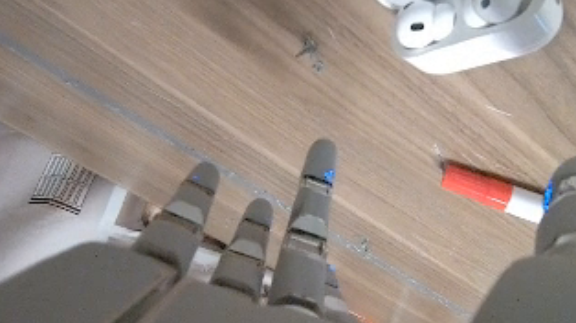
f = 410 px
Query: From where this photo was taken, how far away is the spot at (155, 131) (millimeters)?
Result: Approx. 400 mm.
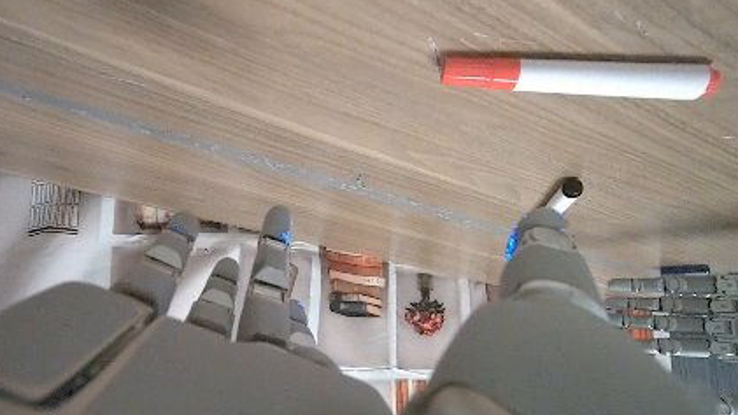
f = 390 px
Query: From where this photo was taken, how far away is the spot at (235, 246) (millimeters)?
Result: Approx. 611 mm.
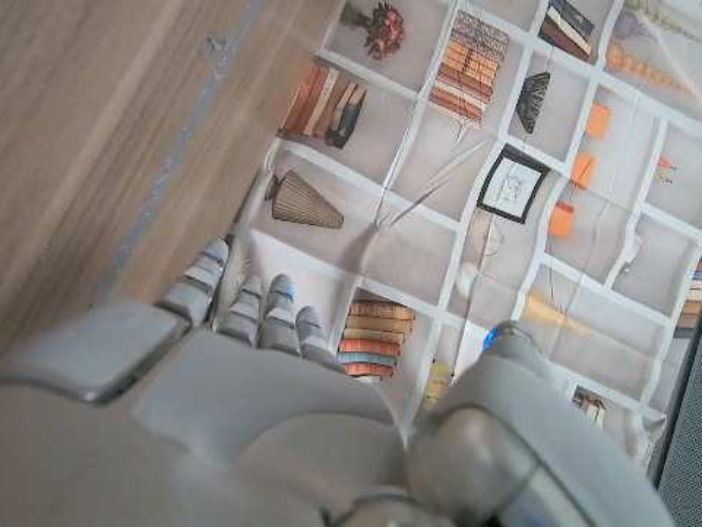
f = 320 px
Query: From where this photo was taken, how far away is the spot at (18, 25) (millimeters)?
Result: Approx. 100 mm.
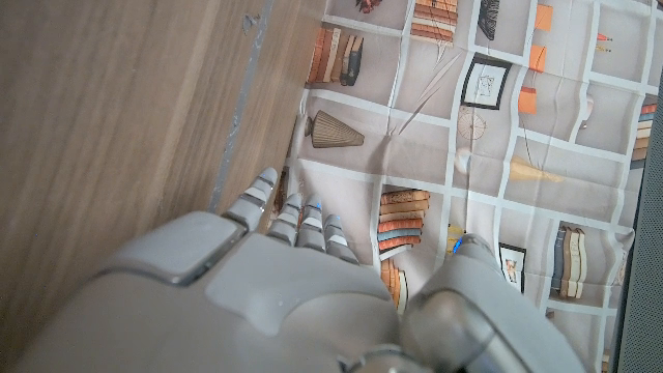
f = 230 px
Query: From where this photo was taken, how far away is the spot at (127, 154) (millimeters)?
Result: Approx. 121 mm.
